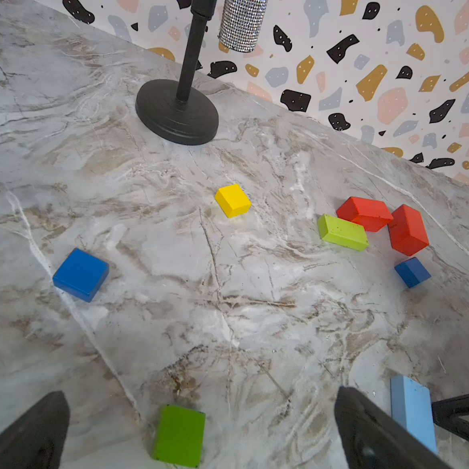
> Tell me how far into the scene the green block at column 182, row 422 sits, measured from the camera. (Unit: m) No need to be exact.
0.18 m
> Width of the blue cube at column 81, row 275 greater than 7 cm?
no
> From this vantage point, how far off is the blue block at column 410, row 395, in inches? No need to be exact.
10 in
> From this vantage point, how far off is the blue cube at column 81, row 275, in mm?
209 mm
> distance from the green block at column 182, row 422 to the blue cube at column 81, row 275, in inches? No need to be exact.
5 in
